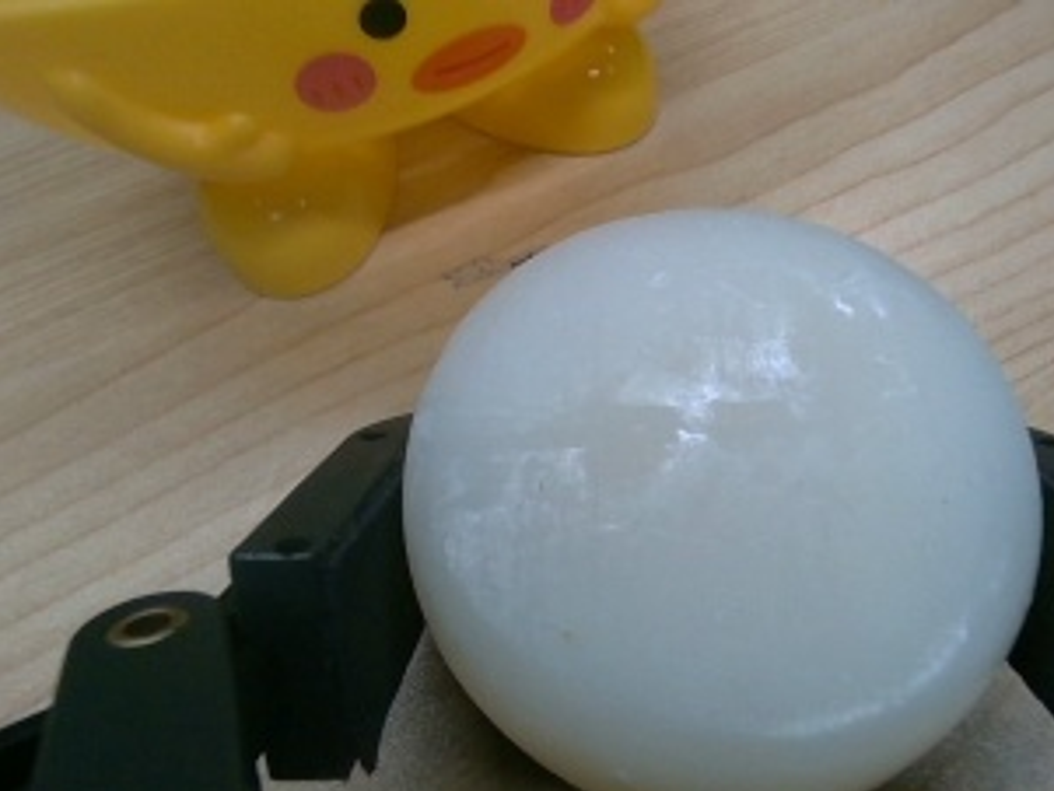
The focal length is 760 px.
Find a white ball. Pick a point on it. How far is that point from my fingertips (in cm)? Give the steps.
Where the fingertips would meet: pixel (688, 471), depth: about 11.4 cm
White ball: pixel (723, 498), depth: about 6.9 cm
Ahead = object depth - fingertip depth = 6.9 - 11.4 = -4.5 cm
Right of the fingertips: about -0.1 cm
Down from the fingertips: about 0.0 cm
Straight-line distance = sqrt(ahead^2 + right^2 + down^2) = sqrt((-4.5)^2 + (-0.1)^2 + 0.0^2) = 4.5 cm
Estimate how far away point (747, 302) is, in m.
0.076
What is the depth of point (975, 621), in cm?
6.8
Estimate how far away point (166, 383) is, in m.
0.124
